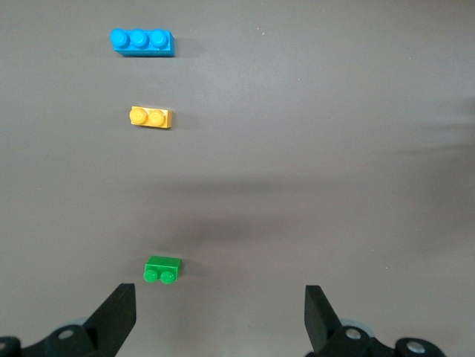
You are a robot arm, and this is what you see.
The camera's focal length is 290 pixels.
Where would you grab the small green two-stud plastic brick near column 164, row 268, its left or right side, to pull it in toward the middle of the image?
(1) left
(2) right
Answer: 2
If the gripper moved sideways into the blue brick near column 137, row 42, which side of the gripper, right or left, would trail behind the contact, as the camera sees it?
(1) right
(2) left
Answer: 1
